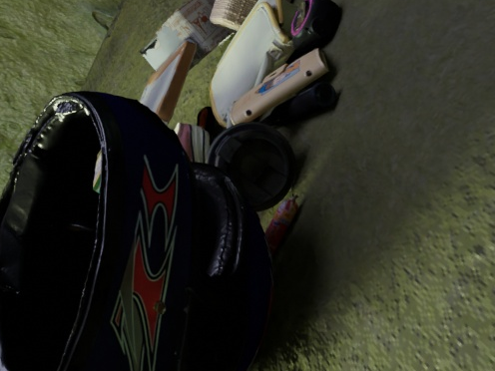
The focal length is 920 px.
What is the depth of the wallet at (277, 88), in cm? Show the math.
Opposite edges: (227, 123), (325, 55)
True size parallel to the image plane ≈ 13.0 cm
Size in the image = √((325 - 227)² + (123 - 55)²) = 119 px
Depth = focal length × true size / size in the image = 920 × 13.0 / 119 = 100.5 cm
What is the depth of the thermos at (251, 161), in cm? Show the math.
Opposite edges: (224, 129), (288, 192)
True size parallel to the image plane ≈ 9.6 cm
Size in the image = √((288 - 224)² + (192 - 129)²) = 90 px
Depth = focal length × true size / size in the image = 920 × 9.6 / 90 = 98.1 cm
